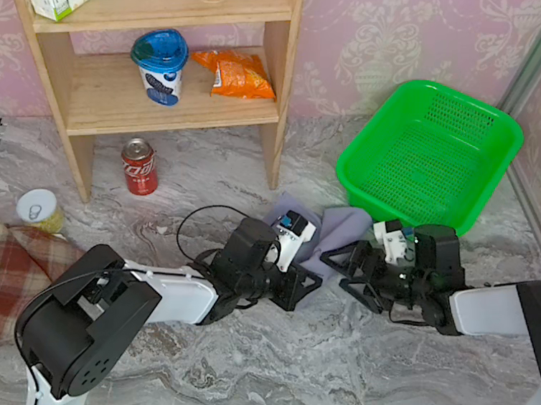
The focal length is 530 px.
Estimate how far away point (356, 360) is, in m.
0.881
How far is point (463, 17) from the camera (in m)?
1.055
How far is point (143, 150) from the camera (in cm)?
102.6
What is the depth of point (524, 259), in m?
0.998
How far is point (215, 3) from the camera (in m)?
0.785
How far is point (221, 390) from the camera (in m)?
0.852
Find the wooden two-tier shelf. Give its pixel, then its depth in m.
(148, 54), 0.891 m
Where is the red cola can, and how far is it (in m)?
(138, 152), 1.024 m
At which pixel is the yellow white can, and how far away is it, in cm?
(34, 206), 101.1 cm
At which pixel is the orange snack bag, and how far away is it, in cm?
(240, 73), 92.4 cm
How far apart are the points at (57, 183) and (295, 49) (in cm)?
58.5
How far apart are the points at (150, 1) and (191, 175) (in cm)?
42.7
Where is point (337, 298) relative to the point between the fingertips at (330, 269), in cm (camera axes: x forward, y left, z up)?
1.0, -1.5, -5.3
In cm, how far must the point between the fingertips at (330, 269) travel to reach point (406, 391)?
22.4
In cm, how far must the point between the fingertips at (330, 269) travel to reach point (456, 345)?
23.9
